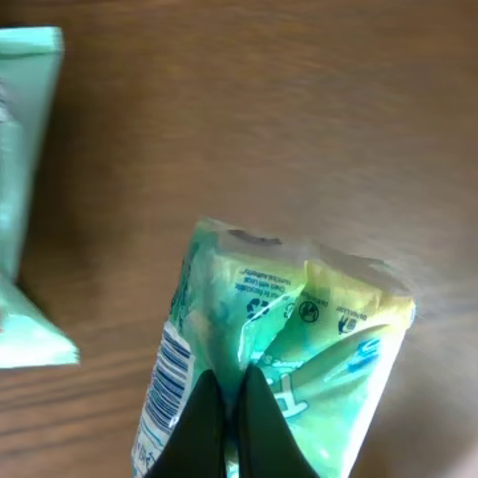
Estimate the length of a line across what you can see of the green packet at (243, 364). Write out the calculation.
True span: about 5.3 cm
Opposite edges: (163, 343), (377, 400)
Apparent span = sqrt((377 - 163)^2 + (400 - 343)^2) = 221 px
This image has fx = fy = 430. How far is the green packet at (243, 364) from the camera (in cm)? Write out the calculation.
Distance = focal length * true span / apparent span = 430 * 5.3 / 221 = 10.3 cm
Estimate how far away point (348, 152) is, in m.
0.189
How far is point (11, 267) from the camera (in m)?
0.145
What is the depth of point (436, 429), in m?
0.246
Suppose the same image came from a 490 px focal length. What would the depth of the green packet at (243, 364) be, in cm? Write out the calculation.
Distance = focal length * true span / apparent span = 490 * 5.3 / 221 = 11.8 cm
